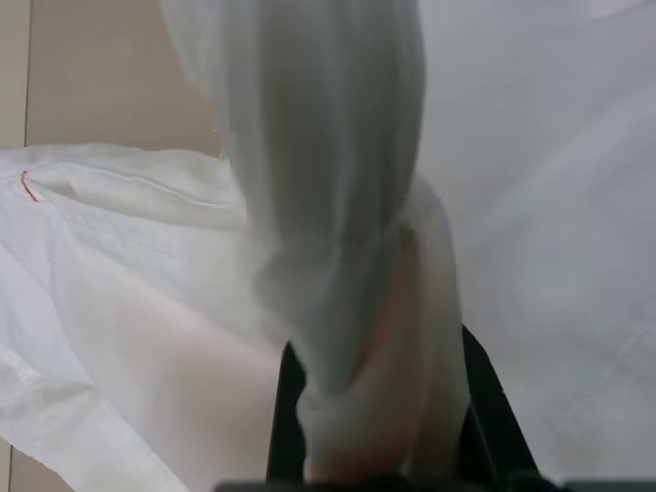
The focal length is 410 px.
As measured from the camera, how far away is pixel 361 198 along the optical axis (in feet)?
0.276

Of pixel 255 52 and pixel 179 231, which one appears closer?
pixel 255 52

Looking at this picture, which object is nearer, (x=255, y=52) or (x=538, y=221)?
(x=255, y=52)

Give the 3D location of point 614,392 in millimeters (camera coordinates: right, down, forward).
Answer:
(90, 45, 125)

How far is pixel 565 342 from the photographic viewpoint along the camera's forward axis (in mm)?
132

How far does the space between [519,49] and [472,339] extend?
0.428 feet

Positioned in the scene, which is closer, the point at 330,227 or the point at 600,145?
the point at 330,227

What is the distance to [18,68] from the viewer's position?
240 mm

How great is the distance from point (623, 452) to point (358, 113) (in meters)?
0.128

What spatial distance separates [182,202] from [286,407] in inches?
3.36

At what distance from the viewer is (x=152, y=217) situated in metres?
0.131

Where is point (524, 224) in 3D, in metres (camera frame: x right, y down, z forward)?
(0.071, -0.008, 0.144)

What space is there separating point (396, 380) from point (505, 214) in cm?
10.1

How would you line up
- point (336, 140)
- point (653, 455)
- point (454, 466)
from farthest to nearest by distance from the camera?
point (653, 455) → point (336, 140) → point (454, 466)

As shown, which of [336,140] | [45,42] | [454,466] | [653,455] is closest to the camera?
[454,466]

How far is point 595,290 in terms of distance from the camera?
0.436 feet

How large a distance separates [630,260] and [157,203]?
0.512ft

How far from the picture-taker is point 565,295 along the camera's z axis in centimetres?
13.5

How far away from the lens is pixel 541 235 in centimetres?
14.1

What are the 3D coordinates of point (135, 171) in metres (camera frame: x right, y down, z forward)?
(-0.066, -0.026, 0.140)

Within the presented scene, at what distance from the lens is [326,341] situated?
2.94 inches

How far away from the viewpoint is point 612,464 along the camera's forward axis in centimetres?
12.1

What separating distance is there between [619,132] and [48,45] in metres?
0.296
